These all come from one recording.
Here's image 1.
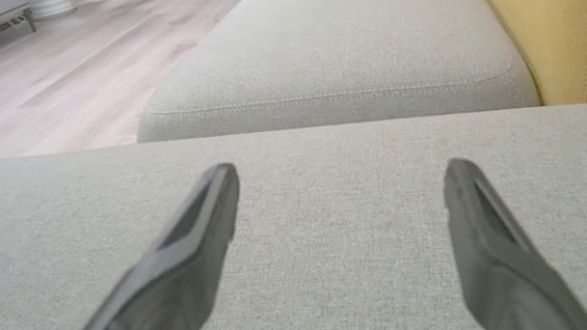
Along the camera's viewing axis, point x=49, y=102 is 192.7 centimeters out.
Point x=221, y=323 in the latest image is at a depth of 29.4 centimeters.
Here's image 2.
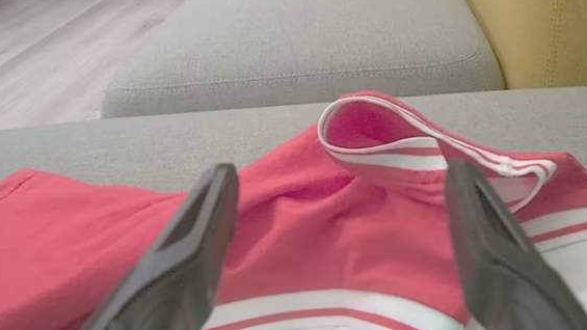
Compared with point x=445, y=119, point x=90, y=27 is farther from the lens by 185.4 centimeters.
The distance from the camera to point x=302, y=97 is 66.8 centimeters.
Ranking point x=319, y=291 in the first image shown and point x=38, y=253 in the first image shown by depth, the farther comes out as point x=38, y=253 in the first image shown.
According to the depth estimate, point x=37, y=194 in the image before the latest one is 48.5 centimeters from the camera.
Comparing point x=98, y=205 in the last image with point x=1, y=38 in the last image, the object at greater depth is point x=1, y=38 in the last image.
